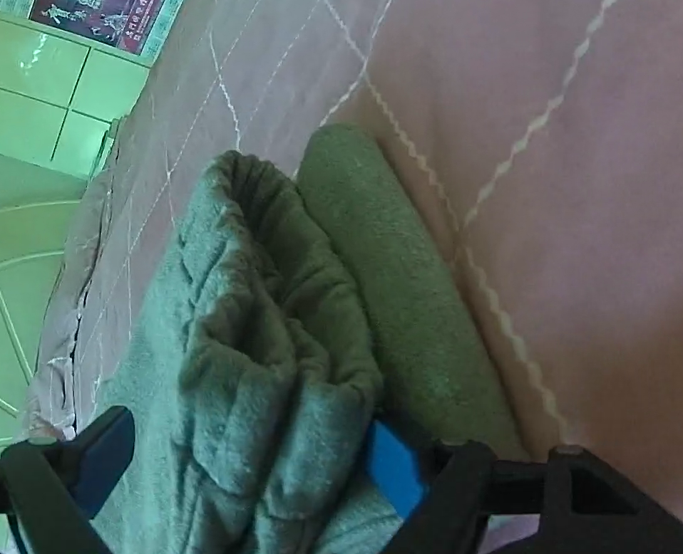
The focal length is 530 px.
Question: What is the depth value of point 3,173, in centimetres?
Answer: roughly 174.9 cm

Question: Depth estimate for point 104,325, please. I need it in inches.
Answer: roughly 29.8 in

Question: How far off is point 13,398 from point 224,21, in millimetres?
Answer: roughly 1106 mm

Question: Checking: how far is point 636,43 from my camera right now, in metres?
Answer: roughly 0.126 m

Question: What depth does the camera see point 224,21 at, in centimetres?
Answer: roughly 62.2 cm

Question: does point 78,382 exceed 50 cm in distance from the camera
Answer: yes

